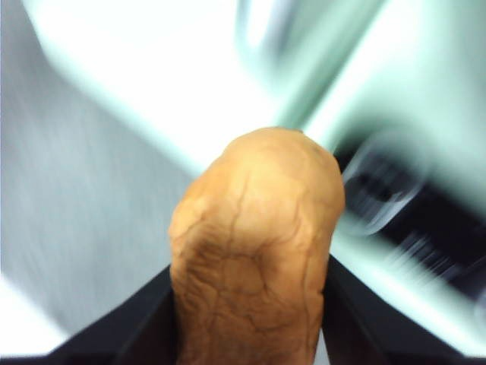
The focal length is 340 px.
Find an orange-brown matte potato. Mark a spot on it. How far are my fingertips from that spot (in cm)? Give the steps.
Where the fingertips would meet: pixel (251, 263), depth ≈ 12.3 cm
Orange-brown matte potato: pixel (252, 226), depth ≈ 8.1 cm
Forward = object depth − fingertip depth = 8.1 − 12.3 = -4.2 cm
Right of the fingertips ≈ 0.0 cm
Down from the fingertips ≈ -1.9 cm
Distance = √(forward² + right² + down²) = √((-4.2)² + 0.0² + (-1.9)²) = 4.6 cm
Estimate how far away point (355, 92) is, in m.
0.180
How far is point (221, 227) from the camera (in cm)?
8.2
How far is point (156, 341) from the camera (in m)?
0.085
